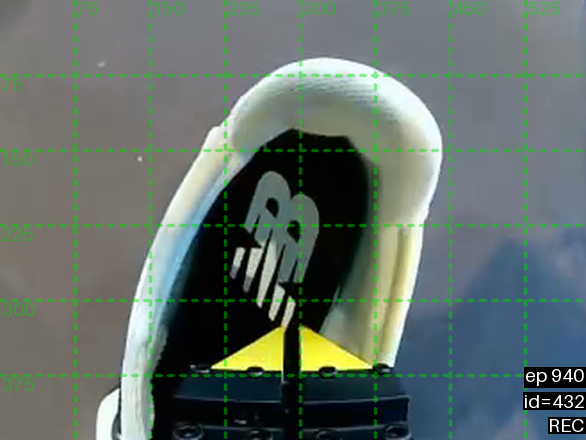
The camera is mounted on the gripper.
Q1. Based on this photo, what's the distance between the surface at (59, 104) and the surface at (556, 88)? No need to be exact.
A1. approx 323 millimetres

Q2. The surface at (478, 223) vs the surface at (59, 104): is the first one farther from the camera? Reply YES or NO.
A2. YES.

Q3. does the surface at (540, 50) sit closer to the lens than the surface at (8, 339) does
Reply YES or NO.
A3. NO.

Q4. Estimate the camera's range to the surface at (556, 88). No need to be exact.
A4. Somewhere near 212 millimetres.

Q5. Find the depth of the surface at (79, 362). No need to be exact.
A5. Looks like 166 millimetres.

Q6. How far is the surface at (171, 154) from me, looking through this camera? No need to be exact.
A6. It's roughly 175 millimetres from the lens.

